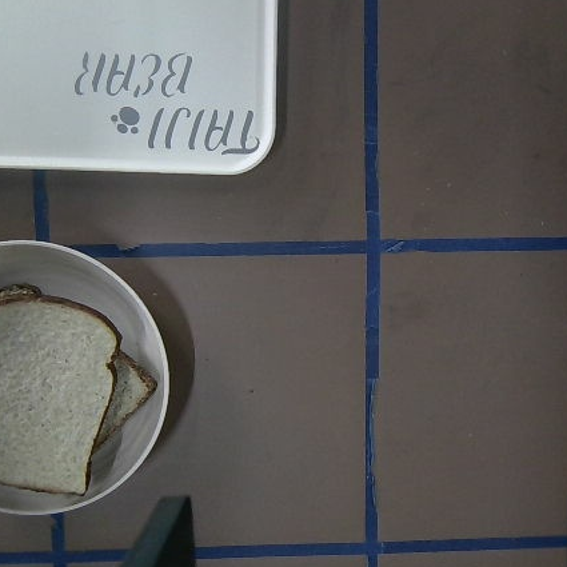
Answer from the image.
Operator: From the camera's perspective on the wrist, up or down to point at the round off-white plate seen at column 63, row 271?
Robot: Needs to go up.
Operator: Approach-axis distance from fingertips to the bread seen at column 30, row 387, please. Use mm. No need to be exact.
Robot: I'd say 259 mm.
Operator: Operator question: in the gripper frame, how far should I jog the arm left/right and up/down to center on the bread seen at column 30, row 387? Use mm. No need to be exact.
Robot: Move 218 mm left and 42 mm down.
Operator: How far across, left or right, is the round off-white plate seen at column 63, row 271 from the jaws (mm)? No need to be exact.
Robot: 207 mm left, approximately.
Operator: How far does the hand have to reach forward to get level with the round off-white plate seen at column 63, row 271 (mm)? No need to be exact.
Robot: Around 295 mm to go.
